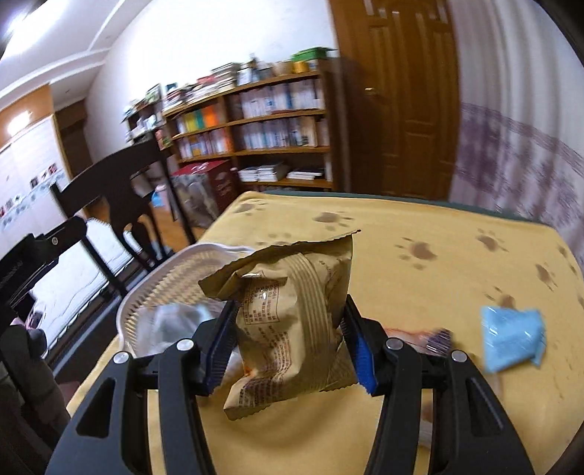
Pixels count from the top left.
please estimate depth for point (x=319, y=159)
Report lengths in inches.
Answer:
63.8 in.
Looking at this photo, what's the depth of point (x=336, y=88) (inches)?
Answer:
Point (x=336, y=88) sits about 51.4 in away.
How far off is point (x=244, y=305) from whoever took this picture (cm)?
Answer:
I'd say 10.2 cm.
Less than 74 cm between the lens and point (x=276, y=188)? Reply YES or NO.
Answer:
NO
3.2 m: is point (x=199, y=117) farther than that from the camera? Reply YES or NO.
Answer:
NO
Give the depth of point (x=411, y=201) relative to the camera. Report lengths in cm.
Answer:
About 42.0 cm from the camera.
